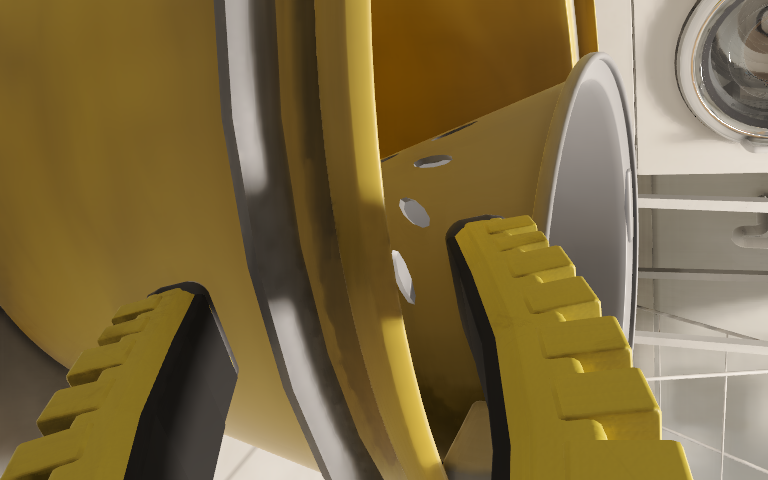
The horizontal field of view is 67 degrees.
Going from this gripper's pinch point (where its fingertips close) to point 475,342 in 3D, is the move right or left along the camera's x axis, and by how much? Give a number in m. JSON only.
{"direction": "right", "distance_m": 0.029}

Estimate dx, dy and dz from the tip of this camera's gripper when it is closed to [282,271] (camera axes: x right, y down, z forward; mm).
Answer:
(-14, -9, 6)

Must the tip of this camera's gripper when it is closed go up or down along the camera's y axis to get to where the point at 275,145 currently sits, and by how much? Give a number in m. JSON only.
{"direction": "up", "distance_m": 0.040}

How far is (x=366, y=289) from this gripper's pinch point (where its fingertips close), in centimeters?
0.9

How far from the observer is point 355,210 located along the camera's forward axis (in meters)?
0.136

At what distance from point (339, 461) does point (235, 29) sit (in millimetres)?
121

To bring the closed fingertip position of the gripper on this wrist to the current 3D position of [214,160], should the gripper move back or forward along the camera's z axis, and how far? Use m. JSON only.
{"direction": "forward", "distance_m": 0.031}

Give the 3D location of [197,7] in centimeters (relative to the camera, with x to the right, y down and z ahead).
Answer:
(-5.3, -6.6, 16.5)

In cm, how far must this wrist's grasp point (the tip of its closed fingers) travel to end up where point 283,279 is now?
1.7

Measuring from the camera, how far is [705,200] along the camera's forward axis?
1595 millimetres

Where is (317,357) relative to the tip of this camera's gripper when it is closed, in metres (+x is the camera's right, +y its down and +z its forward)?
(-0.007, 0.015, 0.020)

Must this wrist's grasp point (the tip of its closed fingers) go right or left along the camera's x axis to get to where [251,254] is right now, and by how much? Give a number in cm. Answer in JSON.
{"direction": "left", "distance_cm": 2.1}

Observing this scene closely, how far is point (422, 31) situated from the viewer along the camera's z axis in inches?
14.66

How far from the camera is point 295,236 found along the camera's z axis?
14.9cm

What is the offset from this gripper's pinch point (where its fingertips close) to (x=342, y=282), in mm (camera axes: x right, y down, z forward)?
(0, -6, 18)

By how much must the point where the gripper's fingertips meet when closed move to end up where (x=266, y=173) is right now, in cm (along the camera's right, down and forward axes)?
(-1.7, -3.3, -0.1)

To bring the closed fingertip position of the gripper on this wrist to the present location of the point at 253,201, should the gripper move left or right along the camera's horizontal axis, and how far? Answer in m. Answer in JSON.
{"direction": "left", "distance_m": 0.020}

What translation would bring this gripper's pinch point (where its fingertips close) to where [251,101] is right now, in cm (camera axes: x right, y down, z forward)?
(-1.9, -4.9, -0.6)
